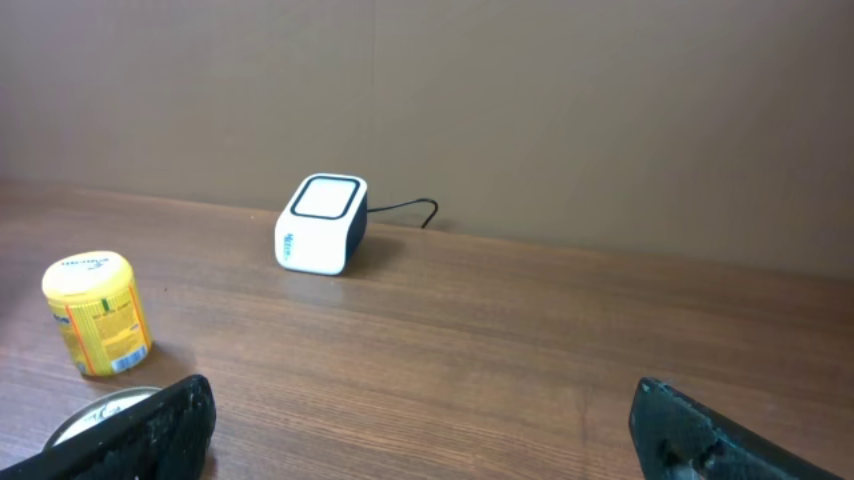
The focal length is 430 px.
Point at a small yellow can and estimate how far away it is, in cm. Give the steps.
Pixel: (87, 282)
Edges: (78, 255), (122, 369)
Span in the image = √((122 − 78)² + (369 − 255)²) = 122 px
Actual span ≈ 10.0 cm
Depth = focal length × actual span ÷ span in the image = 430 × 10.0 ÷ 122 = 35.2 cm
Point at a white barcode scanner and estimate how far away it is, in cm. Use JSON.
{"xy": [322, 224], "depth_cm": 50.6}
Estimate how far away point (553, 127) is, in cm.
57.4
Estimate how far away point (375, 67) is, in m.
0.589
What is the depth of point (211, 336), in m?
0.408
